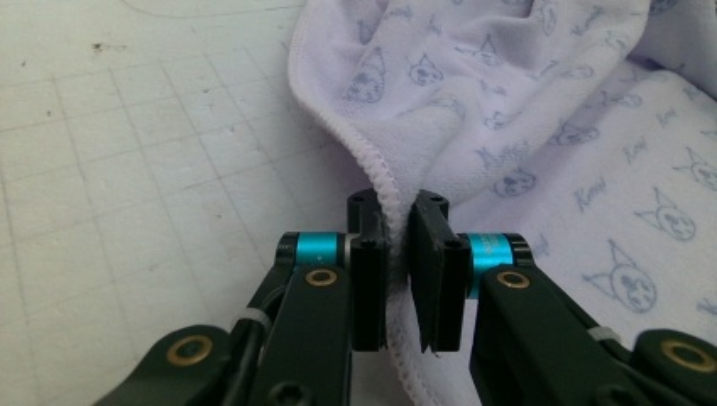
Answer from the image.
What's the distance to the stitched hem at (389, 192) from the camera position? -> 0.094 meters
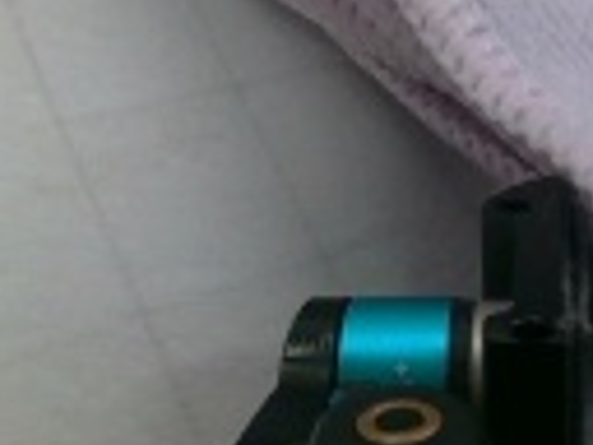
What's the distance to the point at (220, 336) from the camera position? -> 0.105 meters
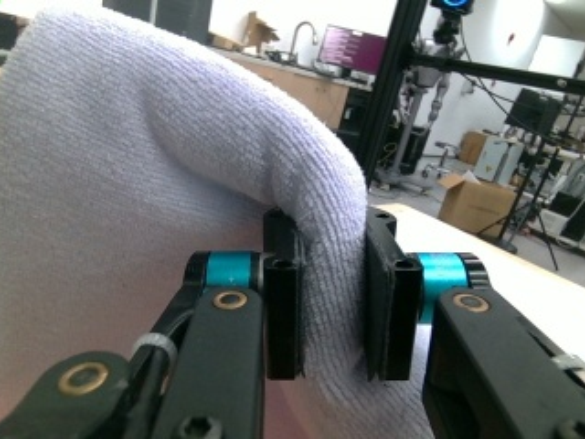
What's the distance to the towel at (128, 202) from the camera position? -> 0.102 meters
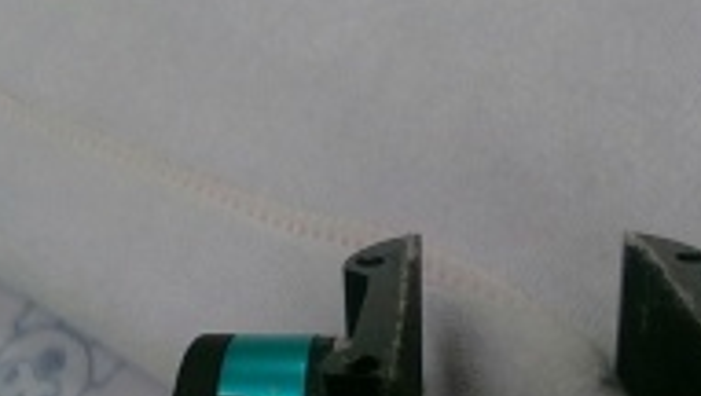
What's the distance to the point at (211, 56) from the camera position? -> 0.172 meters
